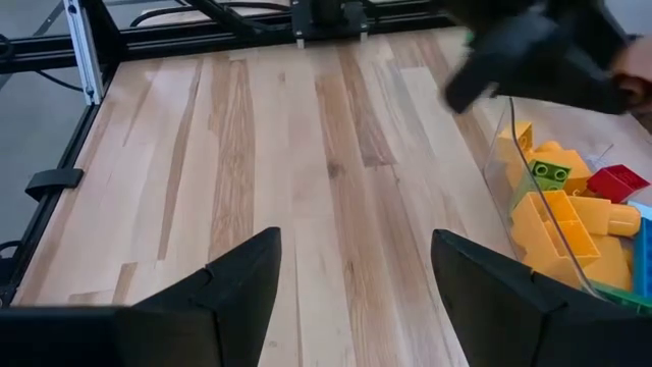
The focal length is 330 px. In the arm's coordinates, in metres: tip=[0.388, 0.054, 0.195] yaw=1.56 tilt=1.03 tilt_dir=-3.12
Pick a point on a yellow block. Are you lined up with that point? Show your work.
Yellow block: pixel (607, 270)
Spot straight below the gripper: (352, 365)
Offset right in the picture ≈ 0.214 m
Offset up in the picture ≈ 0.061 m
Picture right, in the arm's axes = (cos(yaw), sin(yaw)) = (cos(1.56), sin(1.56)) = (0.011, 1.000)
Picture up, in the arm's axes = (-sin(yaw), cos(yaw)) = (-1.000, 0.011)
Move = offset right * picture right + offset up * picture up = 0.214 * (0.011, 1.000) + 0.061 * (-1.000, 0.011) = (-0.059, 0.215) m
Goal = tip + move = (0.388, 0.054) + (-0.059, 0.215) = (0.329, 0.269) m
Length of the move = sqrt((-0.059)^2 + 0.215^2) = 0.223 m
Lined up (within 0.02 m)? 0.223 >= 0.02, so no
